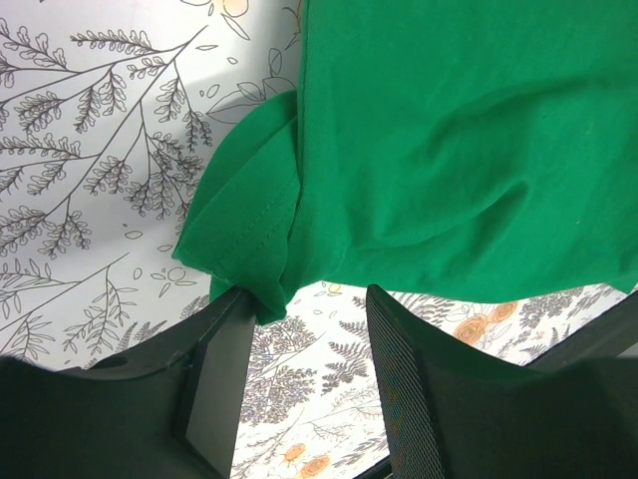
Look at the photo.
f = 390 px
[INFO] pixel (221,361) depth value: 0.097m
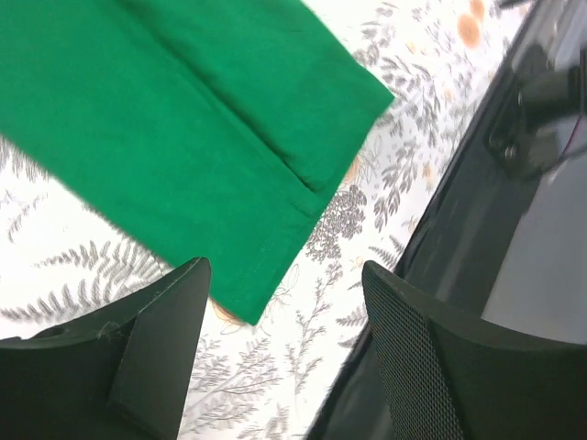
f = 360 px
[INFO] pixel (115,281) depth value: 0.227m
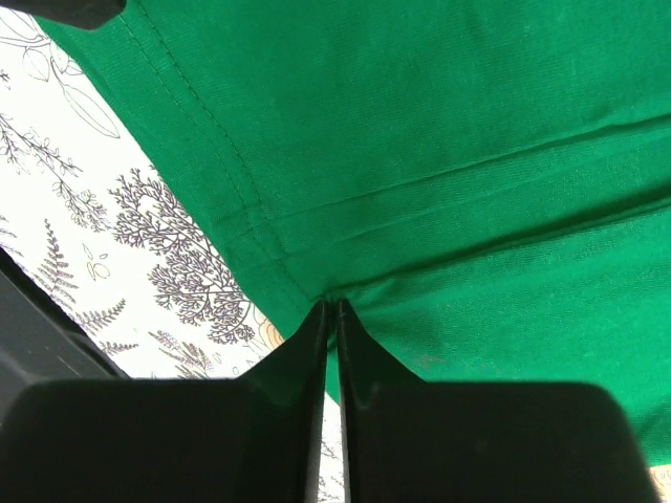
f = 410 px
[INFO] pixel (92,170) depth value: 0.141m
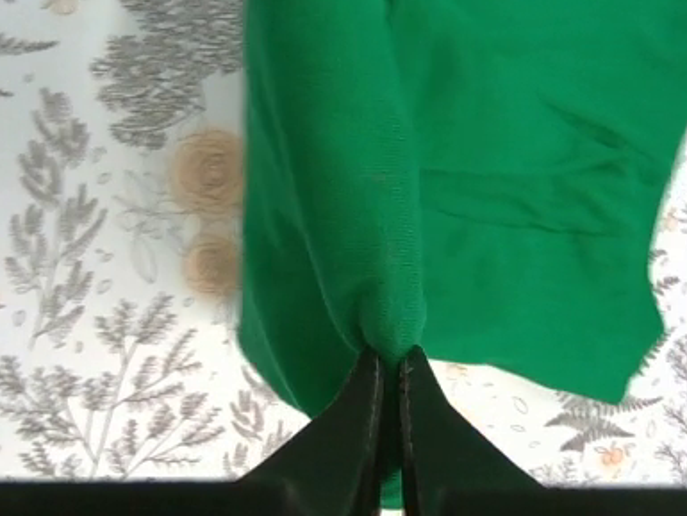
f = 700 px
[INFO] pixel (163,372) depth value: 0.331m
